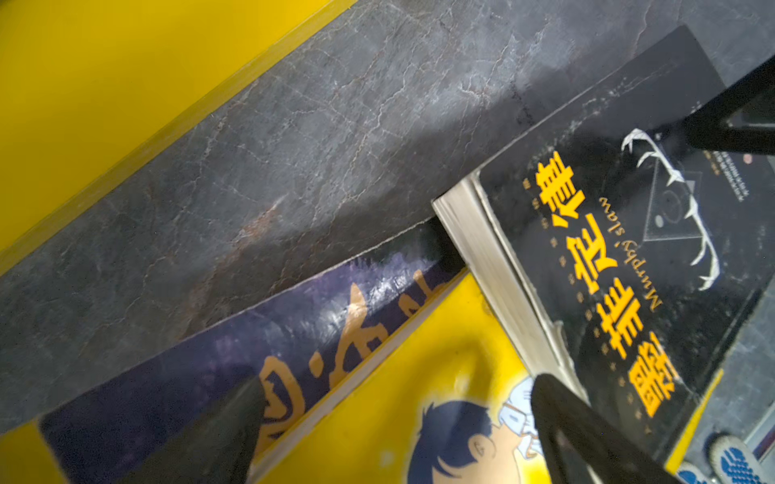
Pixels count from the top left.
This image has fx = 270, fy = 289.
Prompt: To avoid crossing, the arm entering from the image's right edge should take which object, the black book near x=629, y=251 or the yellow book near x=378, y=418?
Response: the black book

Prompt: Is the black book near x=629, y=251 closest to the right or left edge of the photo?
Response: right

